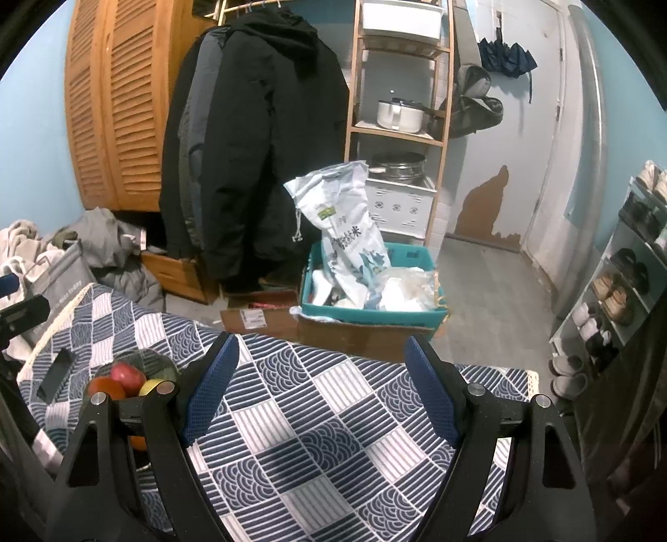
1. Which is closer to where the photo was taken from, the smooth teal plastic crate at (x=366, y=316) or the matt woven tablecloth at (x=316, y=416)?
Closer: the matt woven tablecloth
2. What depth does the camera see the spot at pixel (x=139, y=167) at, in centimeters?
The camera is 67.4 centimeters from the spot at pixel (x=139, y=167).
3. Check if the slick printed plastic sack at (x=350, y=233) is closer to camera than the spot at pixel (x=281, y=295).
yes
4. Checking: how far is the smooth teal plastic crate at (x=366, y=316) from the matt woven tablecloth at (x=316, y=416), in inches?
10.7 inches
